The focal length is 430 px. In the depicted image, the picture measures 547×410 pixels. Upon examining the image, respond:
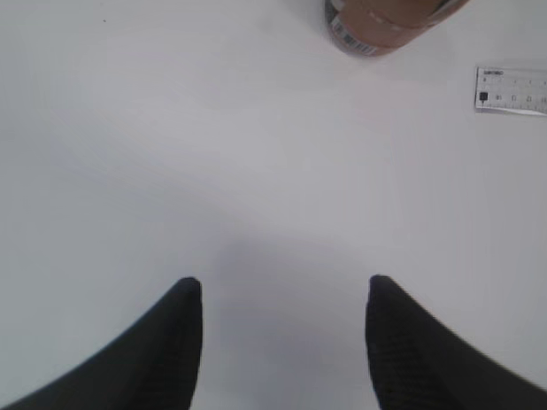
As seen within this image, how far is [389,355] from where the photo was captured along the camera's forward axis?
0.100 m

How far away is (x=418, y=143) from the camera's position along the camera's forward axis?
267 millimetres

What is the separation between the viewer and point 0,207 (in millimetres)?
234

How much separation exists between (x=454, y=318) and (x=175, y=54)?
234 mm

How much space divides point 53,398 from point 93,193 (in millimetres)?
189

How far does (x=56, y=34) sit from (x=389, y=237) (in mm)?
220

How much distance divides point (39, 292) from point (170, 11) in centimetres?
16.9

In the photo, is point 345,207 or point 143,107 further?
point 345,207

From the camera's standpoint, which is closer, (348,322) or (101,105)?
(101,105)

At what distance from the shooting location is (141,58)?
238 millimetres

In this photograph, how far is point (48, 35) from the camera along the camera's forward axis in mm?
230

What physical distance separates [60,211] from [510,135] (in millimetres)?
271

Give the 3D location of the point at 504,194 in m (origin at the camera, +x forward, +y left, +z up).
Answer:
(0.278, -0.147, 0.007)

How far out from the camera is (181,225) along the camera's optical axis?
250 mm

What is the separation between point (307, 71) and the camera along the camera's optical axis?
25.2cm

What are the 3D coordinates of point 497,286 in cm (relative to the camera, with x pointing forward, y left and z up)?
(28.4, -14.5, -5.2)

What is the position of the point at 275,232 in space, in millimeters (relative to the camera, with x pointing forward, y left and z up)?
(259, -1, -16)

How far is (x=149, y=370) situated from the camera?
0.077m

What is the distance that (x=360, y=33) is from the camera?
0.220 metres

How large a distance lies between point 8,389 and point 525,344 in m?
0.315
